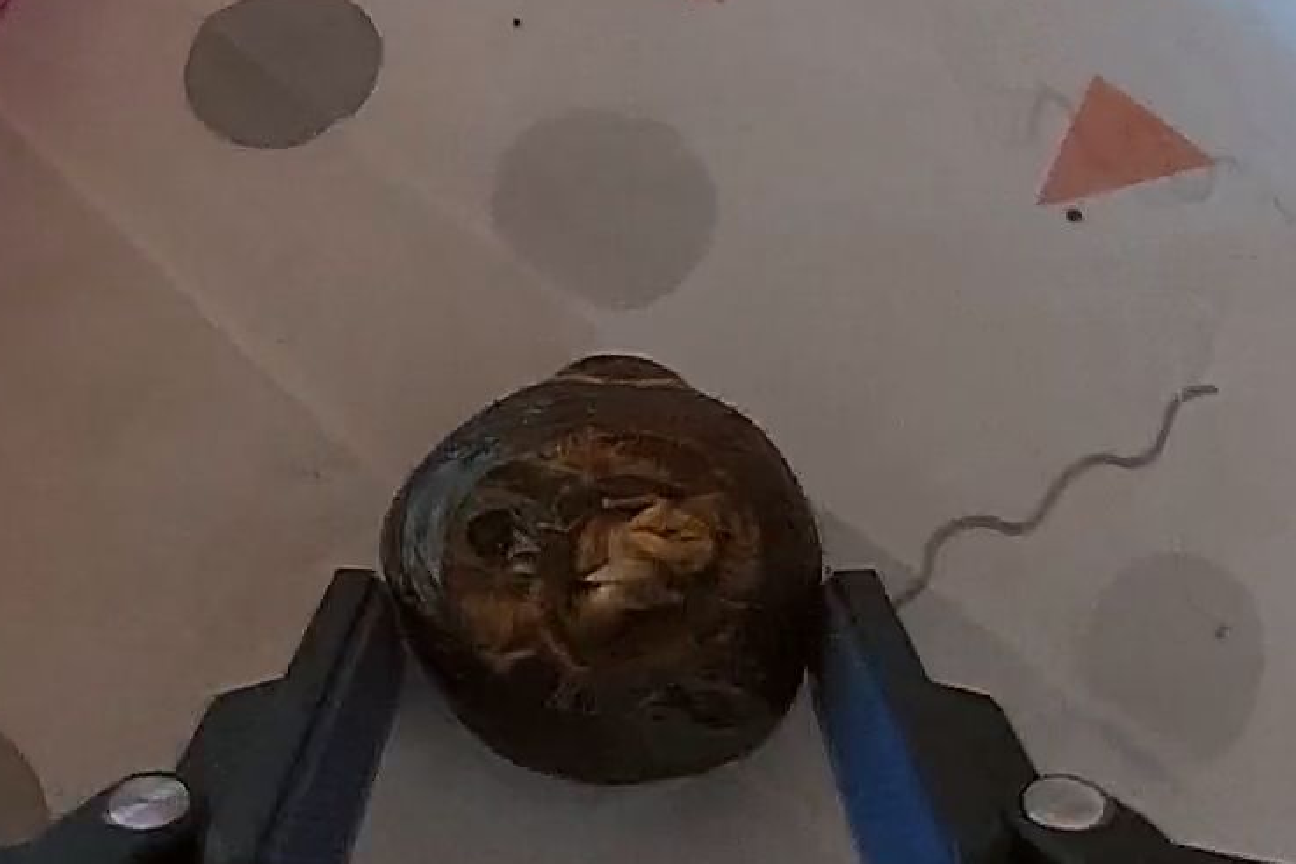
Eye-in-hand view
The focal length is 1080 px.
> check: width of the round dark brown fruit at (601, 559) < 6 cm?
Yes.
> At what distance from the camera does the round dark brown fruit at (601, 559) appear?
4.2 in.
